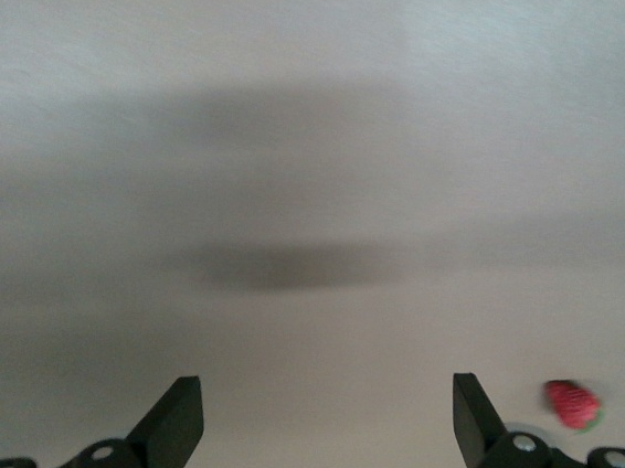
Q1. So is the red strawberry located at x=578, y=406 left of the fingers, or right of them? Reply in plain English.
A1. For alignment with the red strawberry located at x=578, y=406, the direction of travel is right.

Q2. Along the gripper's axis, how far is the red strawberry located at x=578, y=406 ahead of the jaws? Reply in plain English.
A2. Ignoring sideways offset, the red strawberry located at x=578, y=406 is ahead of the fingertips along the gripper's axis by 0.129 meters.

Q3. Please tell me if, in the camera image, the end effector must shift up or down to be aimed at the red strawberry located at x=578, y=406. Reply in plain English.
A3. Per the wrist feed, pointing the jaws at the red strawberry located at x=578, y=406 needs a move down.

